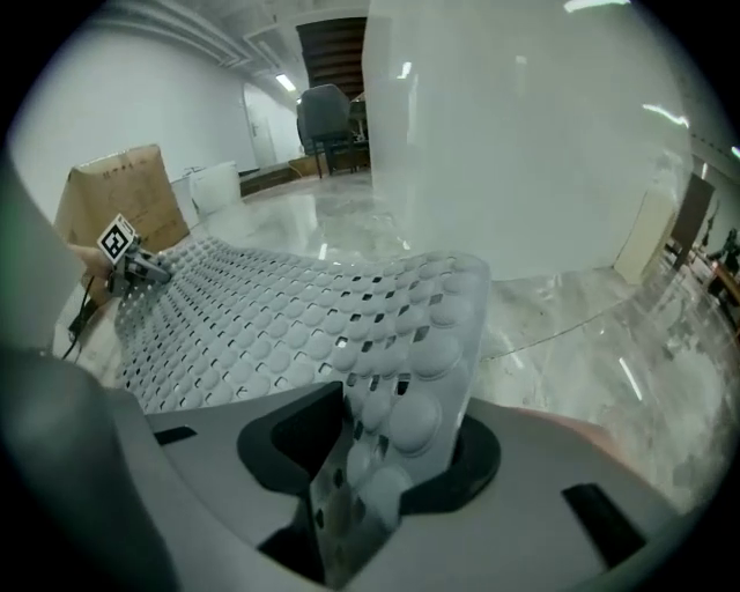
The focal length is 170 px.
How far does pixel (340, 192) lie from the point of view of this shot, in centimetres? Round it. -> 71 centimetres
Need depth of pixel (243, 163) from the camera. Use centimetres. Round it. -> 223 centimetres
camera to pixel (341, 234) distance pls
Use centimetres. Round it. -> 33 centimetres
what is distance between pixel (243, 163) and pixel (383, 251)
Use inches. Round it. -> 149 inches
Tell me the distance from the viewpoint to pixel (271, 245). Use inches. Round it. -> 13 inches
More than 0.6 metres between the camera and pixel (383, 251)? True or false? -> false
